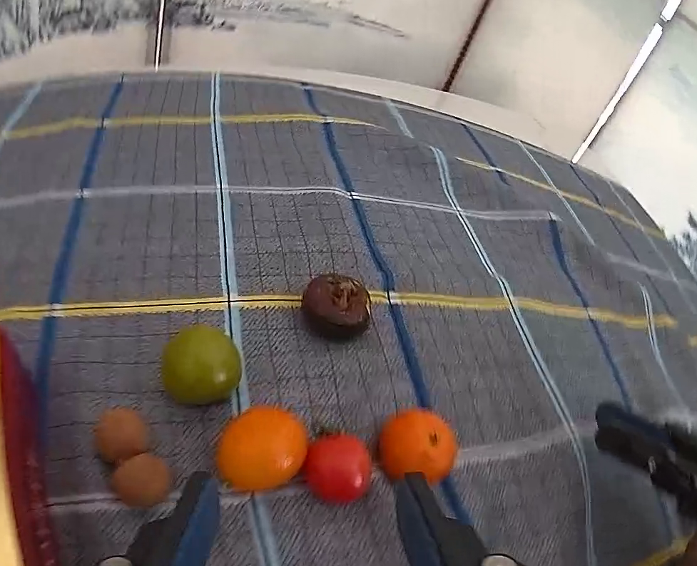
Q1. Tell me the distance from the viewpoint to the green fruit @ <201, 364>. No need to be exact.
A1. 7 in

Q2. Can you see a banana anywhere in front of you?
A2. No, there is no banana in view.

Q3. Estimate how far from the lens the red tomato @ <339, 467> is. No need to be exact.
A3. 7 in

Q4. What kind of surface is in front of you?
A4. It is a grey cloth with a plaid pattern of blue, white and yellow stripes.

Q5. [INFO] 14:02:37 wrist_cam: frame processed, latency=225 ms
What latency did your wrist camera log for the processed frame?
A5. The logged latency was 225 ms.

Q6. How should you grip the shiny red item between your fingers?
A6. Close on it gently and stop at light contact, since its soft skin could bruise or split.

